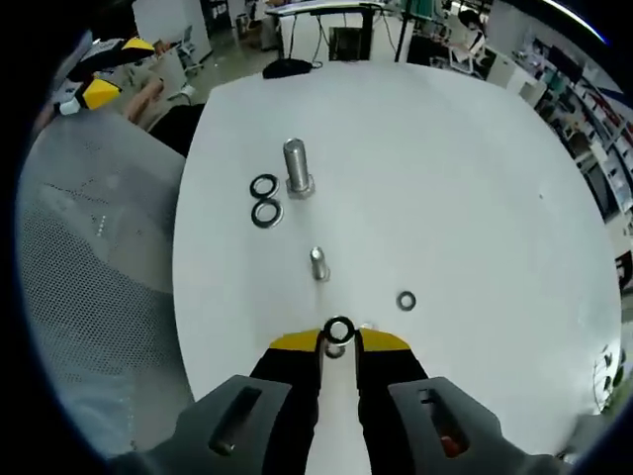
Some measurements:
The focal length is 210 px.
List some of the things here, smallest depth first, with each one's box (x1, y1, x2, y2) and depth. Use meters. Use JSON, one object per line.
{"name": "silver metal bolt", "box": [310, 246, 330, 282], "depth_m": 0.170}
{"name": "silver metal bolt", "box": [283, 139, 315, 199], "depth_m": 0.206}

